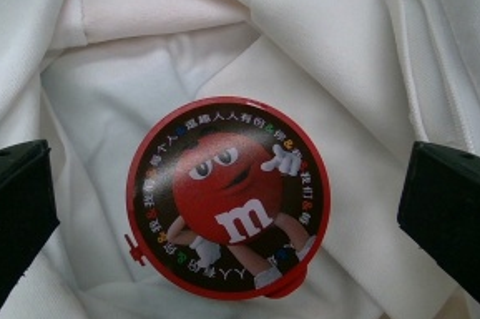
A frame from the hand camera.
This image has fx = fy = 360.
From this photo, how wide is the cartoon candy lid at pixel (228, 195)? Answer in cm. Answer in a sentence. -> The cartoon candy lid at pixel (228, 195) is approximately 6.2 centimeters in width.
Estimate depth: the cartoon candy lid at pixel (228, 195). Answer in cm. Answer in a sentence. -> Looking through the camera, the cartoon candy lid at pixel (228, 195) is about 10.9 centimeters away.
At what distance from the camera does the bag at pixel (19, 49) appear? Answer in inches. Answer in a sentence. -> Along the camera's viewing axis, the bag at pixel (19, 49) is 6.3 inches out.
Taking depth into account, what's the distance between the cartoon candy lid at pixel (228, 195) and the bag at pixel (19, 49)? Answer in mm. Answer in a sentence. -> The segment joining the cartoon candy lid at pixel (228, 195) and the bag at pixel (19, 49) has a length of 119 millimeters.
